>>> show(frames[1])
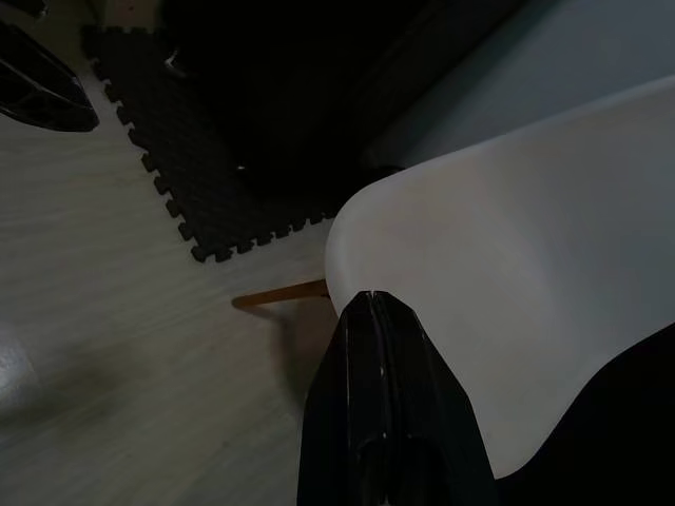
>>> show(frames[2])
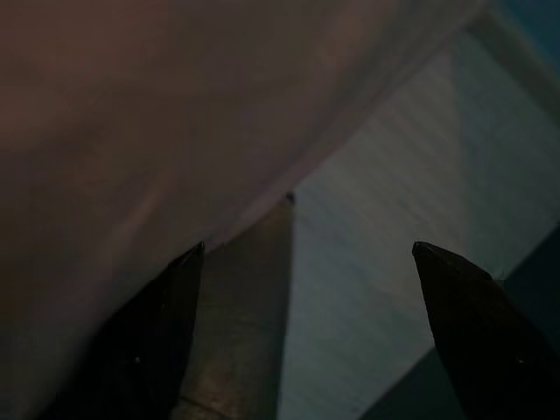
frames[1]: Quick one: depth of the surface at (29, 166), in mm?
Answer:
Approximately 762 millimeters
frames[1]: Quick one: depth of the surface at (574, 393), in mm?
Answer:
Approximately 635 millimeters
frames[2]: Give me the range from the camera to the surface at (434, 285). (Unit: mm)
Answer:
Approximately 101 millimeters
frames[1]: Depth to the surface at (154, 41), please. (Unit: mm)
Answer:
Approximately 920 millimeters
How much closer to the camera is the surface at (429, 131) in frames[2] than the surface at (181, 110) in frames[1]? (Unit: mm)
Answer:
256 millimeters
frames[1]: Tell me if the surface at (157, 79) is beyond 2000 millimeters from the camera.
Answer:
No
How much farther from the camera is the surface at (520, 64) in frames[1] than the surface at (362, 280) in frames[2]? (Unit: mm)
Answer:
123 millimeters
